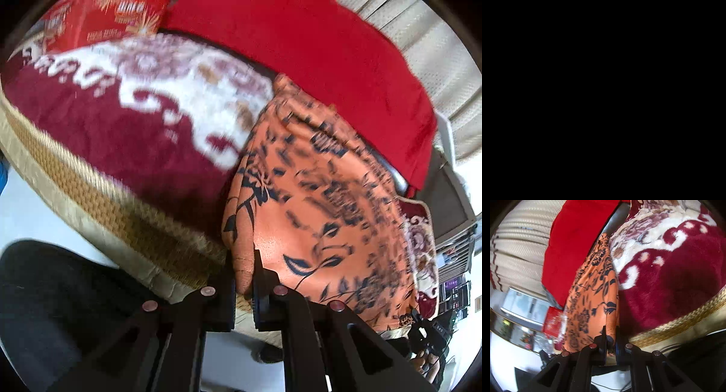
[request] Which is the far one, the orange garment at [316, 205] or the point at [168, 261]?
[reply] The orange garment at [316, 205].
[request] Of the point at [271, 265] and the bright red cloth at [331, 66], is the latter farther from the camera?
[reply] Yep.
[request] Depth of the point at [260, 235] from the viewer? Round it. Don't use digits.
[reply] Fifteen centimetres.
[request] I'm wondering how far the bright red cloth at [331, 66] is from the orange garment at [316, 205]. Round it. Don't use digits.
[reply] Fifty-two centimetres.
